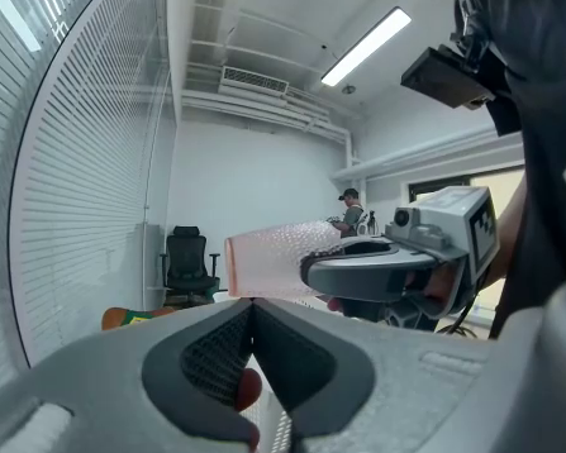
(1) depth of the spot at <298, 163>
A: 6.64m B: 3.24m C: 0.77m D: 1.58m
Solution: B
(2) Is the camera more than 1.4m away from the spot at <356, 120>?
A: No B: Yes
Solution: B
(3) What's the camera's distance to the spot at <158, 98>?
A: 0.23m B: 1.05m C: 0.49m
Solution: B
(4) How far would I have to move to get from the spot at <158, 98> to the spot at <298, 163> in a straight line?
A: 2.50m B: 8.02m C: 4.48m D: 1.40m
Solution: A
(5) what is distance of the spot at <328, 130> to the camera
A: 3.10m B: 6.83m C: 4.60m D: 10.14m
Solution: A
